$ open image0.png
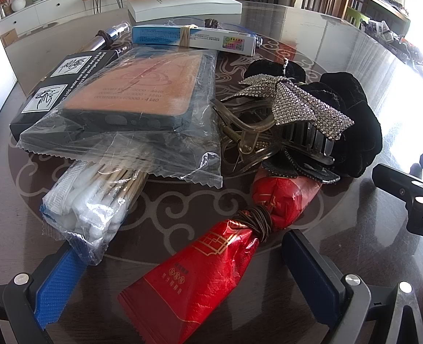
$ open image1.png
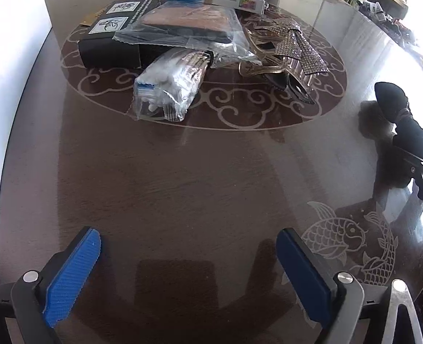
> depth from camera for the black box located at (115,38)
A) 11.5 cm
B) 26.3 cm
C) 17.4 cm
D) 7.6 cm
A
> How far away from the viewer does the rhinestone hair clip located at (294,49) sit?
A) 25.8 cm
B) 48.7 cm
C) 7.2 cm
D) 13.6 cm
D
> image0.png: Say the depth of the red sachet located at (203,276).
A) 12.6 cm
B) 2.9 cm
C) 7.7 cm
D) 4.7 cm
C
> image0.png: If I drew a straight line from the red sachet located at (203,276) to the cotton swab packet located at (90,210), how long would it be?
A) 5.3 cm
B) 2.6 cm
A
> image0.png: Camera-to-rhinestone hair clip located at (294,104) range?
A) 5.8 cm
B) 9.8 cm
B
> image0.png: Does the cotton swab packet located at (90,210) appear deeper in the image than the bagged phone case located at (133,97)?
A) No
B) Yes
A
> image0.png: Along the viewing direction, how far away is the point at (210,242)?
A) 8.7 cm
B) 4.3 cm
A
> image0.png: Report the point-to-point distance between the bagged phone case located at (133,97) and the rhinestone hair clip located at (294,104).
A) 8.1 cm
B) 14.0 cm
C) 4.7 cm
A
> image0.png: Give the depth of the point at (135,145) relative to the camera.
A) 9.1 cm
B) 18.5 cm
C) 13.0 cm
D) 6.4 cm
A
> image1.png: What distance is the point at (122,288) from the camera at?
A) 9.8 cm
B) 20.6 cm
A
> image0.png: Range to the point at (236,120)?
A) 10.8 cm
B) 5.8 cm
A
